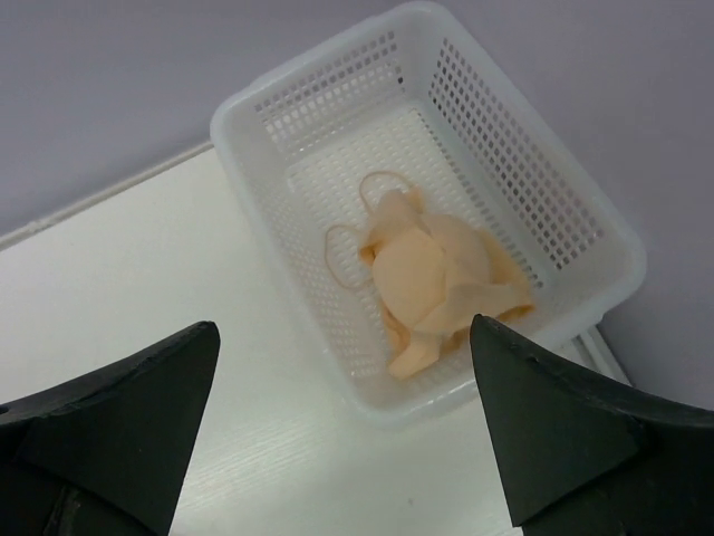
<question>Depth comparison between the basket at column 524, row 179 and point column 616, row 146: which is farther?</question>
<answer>the basket at column 524, row 179</answer>
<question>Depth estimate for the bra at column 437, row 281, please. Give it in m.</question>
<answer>approximately 0.351 m</answer>
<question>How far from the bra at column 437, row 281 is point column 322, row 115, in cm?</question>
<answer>approximately 26.5 cm</answer>
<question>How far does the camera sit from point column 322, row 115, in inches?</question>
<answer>approximately 20.0 in</answer>
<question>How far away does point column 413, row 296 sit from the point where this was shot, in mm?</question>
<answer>approximately 366 mm</answer>
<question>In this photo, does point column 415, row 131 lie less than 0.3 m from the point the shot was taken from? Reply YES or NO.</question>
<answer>NO</answer>
